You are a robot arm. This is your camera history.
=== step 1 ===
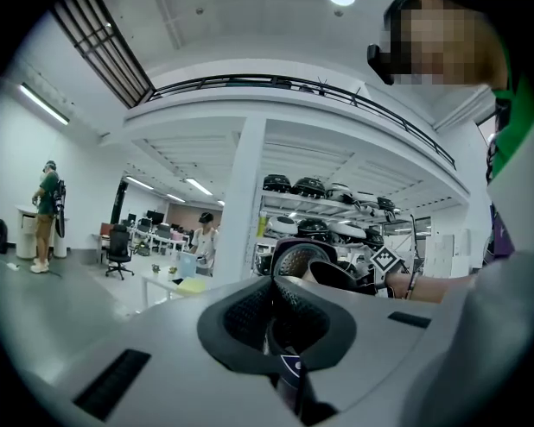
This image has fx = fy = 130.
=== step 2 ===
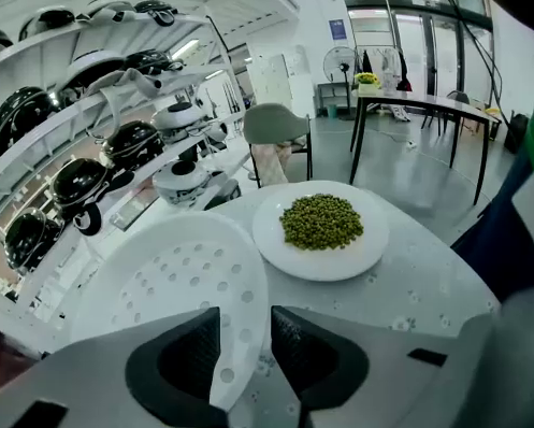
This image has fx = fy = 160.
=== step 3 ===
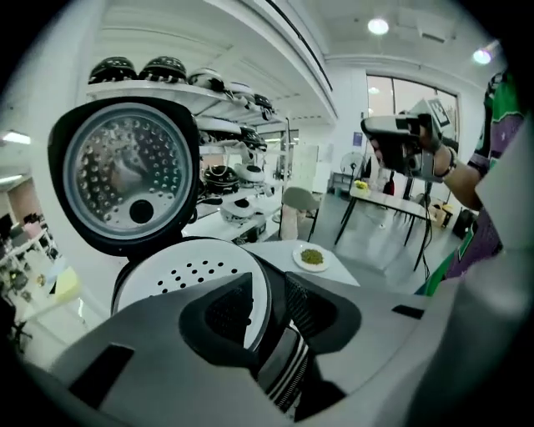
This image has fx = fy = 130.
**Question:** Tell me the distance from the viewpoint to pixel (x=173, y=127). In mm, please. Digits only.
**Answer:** 167

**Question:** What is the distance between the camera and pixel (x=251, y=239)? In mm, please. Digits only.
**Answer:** 1811

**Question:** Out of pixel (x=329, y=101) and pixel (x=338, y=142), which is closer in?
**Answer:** pixel (x=329, y=101)

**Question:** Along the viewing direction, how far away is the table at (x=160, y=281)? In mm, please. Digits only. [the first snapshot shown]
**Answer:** 1155

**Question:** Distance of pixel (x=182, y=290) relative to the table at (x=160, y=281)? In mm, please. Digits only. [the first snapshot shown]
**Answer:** 336

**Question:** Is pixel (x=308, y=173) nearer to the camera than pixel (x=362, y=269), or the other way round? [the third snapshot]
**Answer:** pixel (x=362, y=269)

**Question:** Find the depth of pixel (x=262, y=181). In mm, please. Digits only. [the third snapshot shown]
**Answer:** 1462

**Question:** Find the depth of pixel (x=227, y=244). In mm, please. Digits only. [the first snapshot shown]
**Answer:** 977

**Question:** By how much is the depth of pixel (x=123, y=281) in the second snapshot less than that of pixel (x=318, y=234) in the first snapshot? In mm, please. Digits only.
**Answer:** 949

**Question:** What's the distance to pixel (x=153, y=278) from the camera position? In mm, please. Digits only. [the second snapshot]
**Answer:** 165

